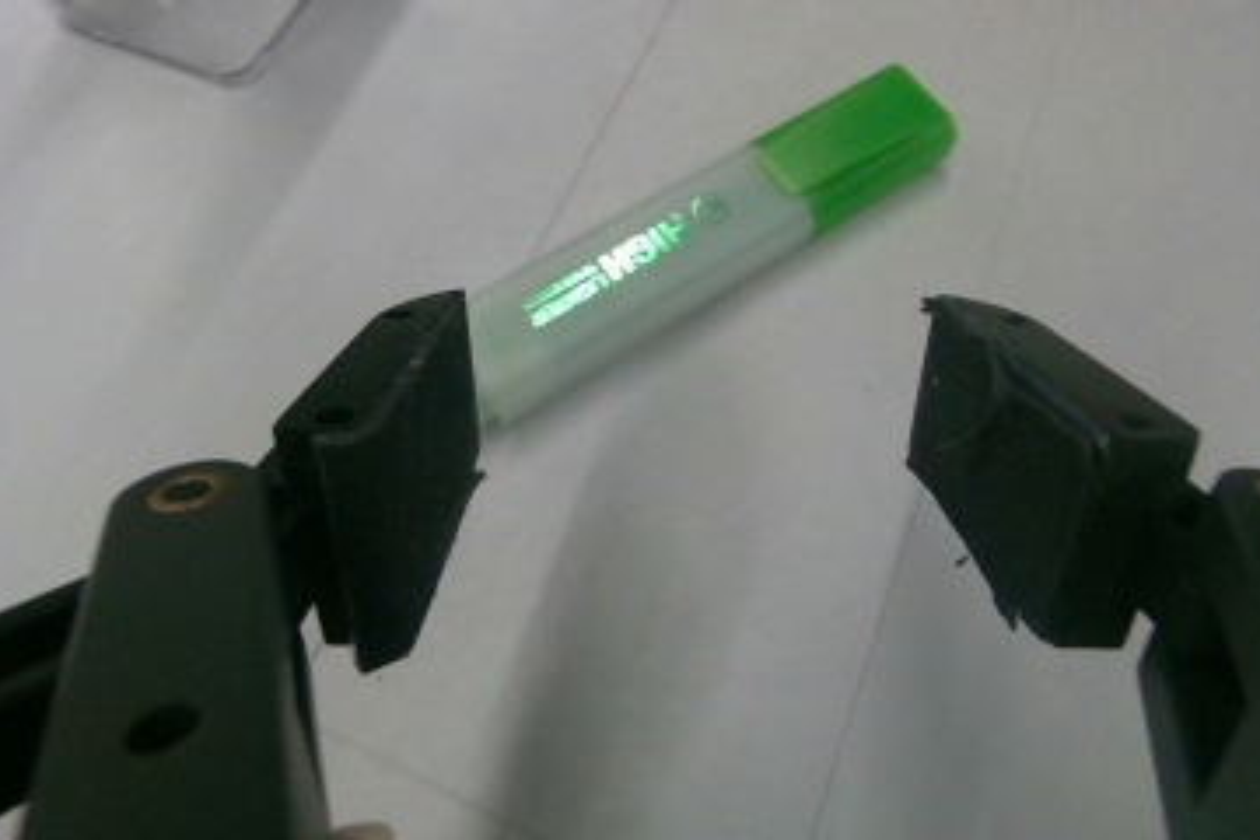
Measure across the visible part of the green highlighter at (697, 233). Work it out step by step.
Real size ~ 2.4 cm
Edge pixels: (672, 187), (727, 288)
Apparent size = sqrt((727 - 672)**2 + (288 - 187)**2) = 115 px
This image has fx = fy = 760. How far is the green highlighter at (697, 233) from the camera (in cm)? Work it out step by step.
Distance from the camera = focal length * real size / apparent size = 760 * 2.4 / 115 = 15.9 cm
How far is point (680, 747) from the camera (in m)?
0.13
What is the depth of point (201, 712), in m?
0.05
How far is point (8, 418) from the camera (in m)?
0.16
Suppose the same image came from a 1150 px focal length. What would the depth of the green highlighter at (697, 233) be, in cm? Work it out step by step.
Distance from the camera = focal length * real size / apparent size = 1150 * 2.4 / 115 = 24.0 cm
